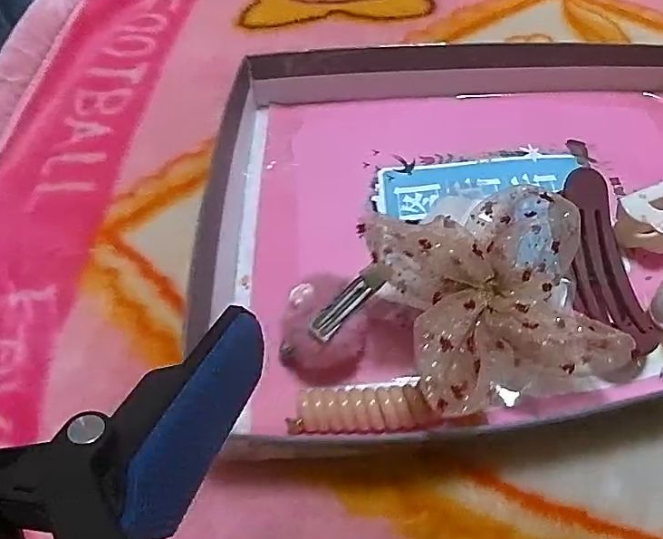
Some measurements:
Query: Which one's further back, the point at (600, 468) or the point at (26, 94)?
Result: the point at (26, 94)
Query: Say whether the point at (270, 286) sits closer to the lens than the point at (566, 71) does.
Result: yes
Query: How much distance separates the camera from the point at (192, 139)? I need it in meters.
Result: 0.342m
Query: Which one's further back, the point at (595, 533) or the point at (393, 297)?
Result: the point at (393, 297)
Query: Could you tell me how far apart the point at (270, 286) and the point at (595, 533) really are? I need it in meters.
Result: 0.184m
